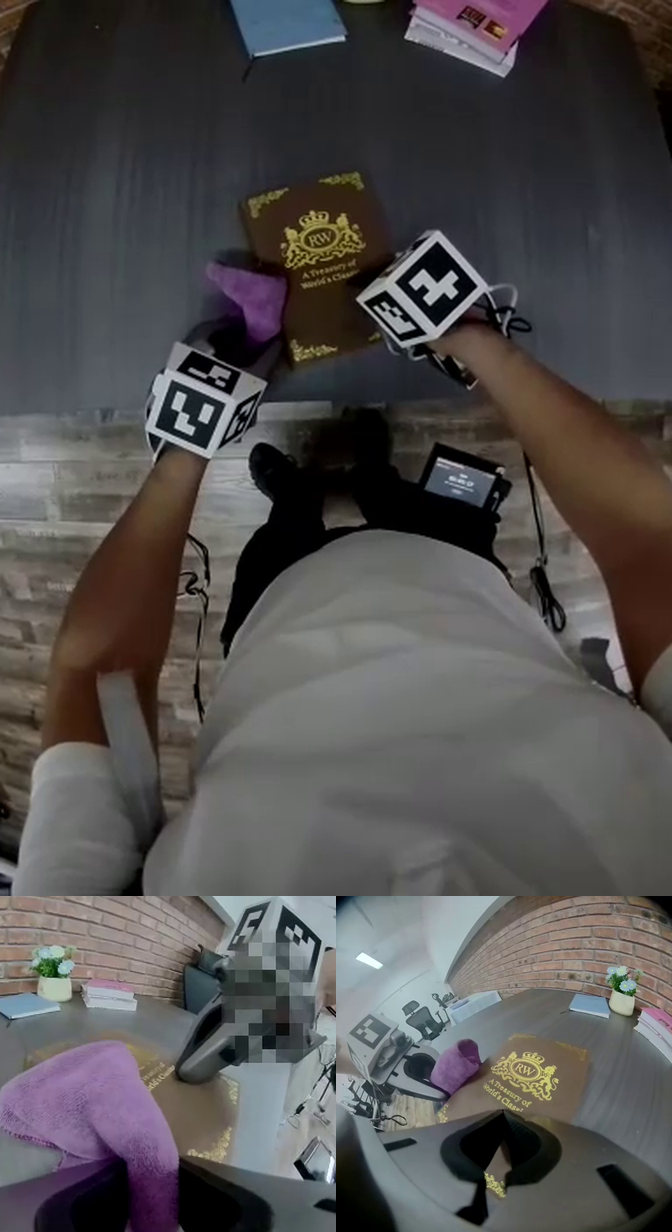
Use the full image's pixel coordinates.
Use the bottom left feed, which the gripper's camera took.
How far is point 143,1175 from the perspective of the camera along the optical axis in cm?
7.5

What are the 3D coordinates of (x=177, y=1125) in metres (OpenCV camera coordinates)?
(0.008, 0.049, 0.132)

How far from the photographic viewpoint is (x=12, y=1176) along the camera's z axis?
8.4 cm

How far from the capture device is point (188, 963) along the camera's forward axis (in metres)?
1.099

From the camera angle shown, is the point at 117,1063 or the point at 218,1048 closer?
the point at 117,1063

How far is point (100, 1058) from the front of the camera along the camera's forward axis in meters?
0.096

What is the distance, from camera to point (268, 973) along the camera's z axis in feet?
0.416

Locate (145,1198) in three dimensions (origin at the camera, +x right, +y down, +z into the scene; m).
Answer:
(-0.010, 0.068, 0.072)

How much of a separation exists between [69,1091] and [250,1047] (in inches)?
5.97

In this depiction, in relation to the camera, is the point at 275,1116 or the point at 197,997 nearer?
the point at 275,1116

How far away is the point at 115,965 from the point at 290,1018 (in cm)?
80.1

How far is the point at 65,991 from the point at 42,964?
11.3cm

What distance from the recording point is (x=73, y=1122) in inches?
3.47

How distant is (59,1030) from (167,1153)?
0.344 m

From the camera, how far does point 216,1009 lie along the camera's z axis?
0.193 m

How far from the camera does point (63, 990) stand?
47.3 centimetres

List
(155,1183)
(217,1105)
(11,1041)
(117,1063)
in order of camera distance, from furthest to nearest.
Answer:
(11,1041) → (217,1105) → (117,1063) → (155,1183)
